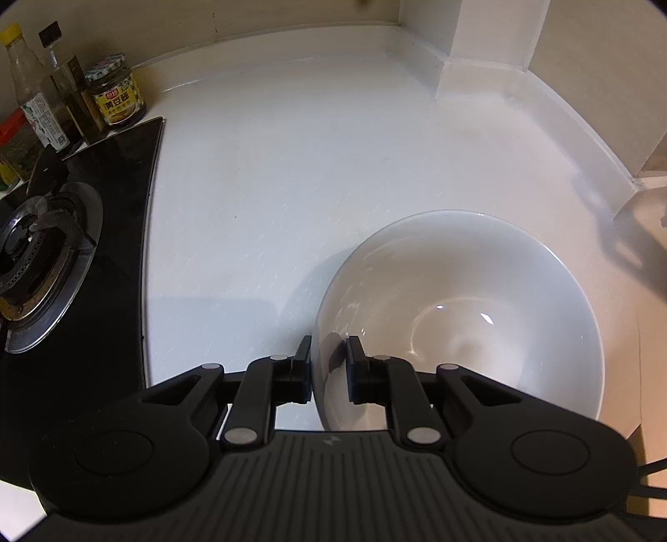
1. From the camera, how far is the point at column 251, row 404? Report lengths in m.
About 0.07m.
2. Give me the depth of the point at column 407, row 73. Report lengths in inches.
About 15in.
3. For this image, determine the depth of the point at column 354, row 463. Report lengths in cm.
About 5cm.
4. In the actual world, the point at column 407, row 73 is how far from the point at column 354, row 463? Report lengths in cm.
About 47cm.
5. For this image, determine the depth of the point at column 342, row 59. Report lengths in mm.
About 391mm.
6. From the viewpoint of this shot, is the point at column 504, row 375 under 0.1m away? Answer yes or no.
No.
